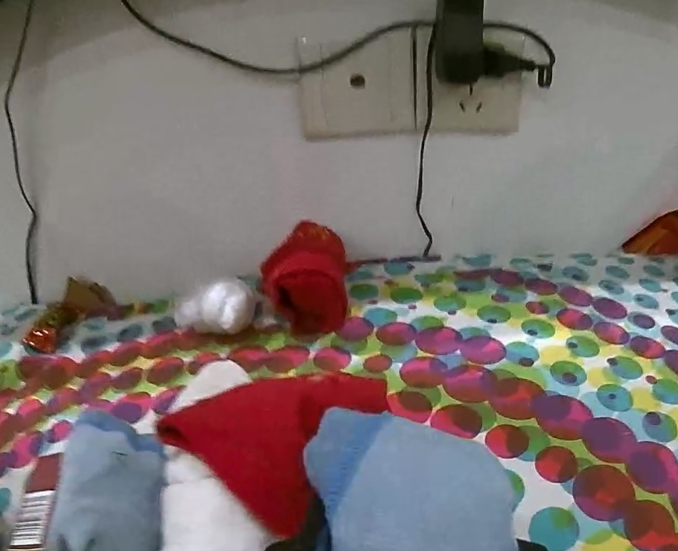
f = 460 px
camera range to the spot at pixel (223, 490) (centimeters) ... 14.6
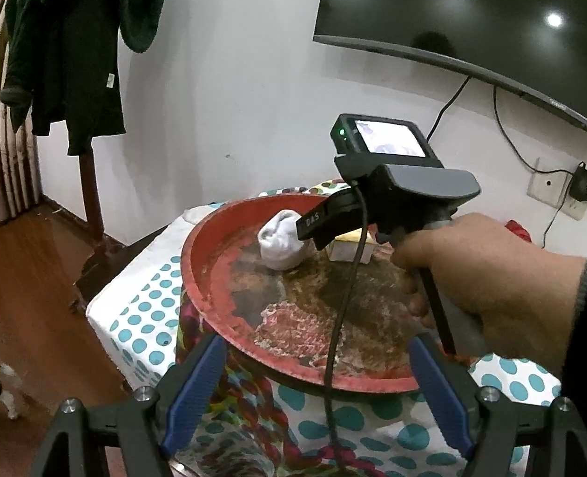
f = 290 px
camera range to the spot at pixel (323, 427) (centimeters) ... 17.9
